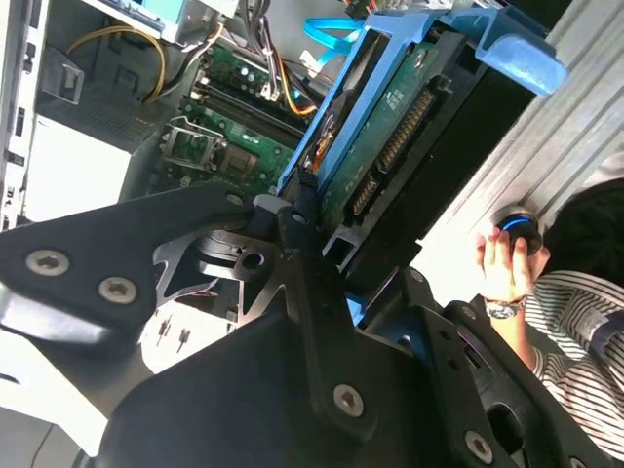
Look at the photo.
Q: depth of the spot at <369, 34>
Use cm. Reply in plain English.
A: From the lens, the spot at <369, 34> is about 17.8 cm away.
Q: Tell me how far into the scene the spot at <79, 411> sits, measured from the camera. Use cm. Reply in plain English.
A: The distance between the lens and the spot at <79, 411> is 6.2 cm.
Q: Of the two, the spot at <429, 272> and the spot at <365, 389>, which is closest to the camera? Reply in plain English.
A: Comparing how far the spot at <429, 272> and the spot at <365, 389> are from the camera, the nearer is the spot at <365, 389>.
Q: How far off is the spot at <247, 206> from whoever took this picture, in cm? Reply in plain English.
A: Measured from the camera, the spot at <247, 206> is 10.9 cm away.
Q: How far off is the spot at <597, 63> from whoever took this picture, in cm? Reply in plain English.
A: Measured from the camera, the spot at <597, 63> is 46.7 cm away.
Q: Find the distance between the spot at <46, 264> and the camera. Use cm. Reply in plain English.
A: The scene depth at the spot at <46, 264> is 6.6 cm.
